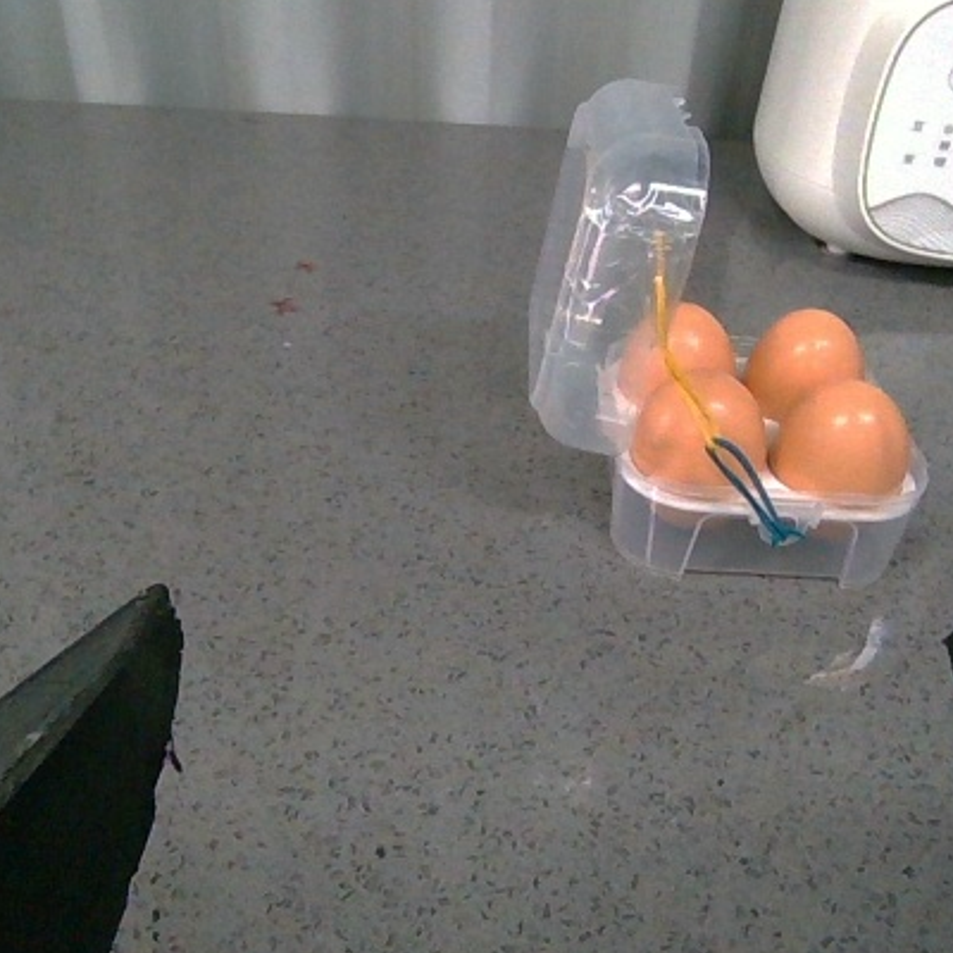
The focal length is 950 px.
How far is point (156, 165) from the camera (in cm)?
64.8
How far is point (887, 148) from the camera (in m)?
0.477
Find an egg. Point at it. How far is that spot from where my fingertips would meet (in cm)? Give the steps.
Where the fingertips would meet: at (565, 622), depth ≈ 10.2 cm
Egg: at (842, 444), depth ≈ 29.0 cm
Ahead = object depth - fingertip depth = 29.0 - 10.2 = 18.8 cm
Right of the fingertips ≈ 10.1 cm
Down from the fingertips ≈ -1.4 cm
Total distance = √(ahead² + right² + down²) = √(18.8² + 10.1² + (-1.4)²) = 21.4 cm
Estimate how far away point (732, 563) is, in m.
0.307
